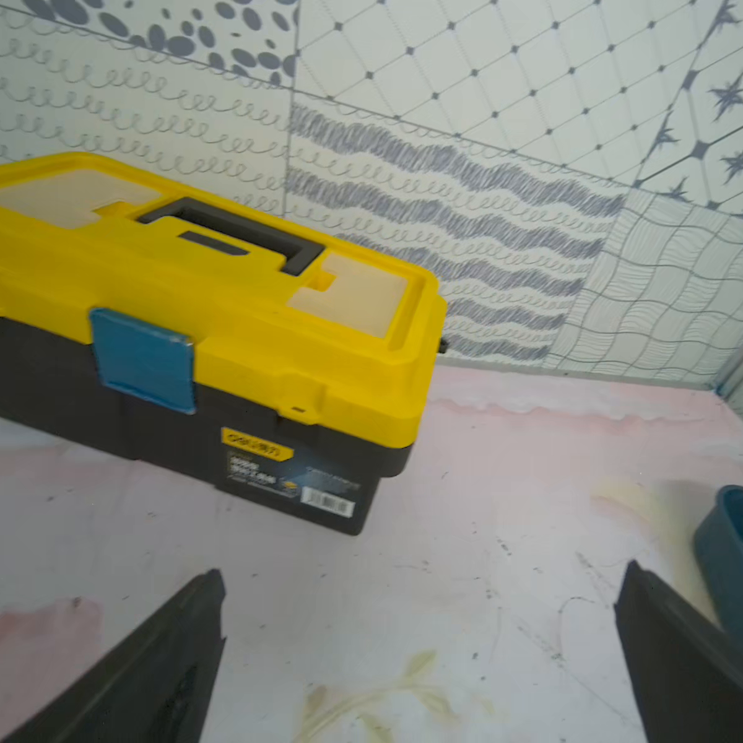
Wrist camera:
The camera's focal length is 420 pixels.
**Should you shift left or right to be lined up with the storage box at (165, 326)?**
left

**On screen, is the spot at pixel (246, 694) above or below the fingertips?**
below

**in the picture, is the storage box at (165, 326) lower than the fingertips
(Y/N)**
N

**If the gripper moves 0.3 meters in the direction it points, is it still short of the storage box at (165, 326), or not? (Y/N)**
N

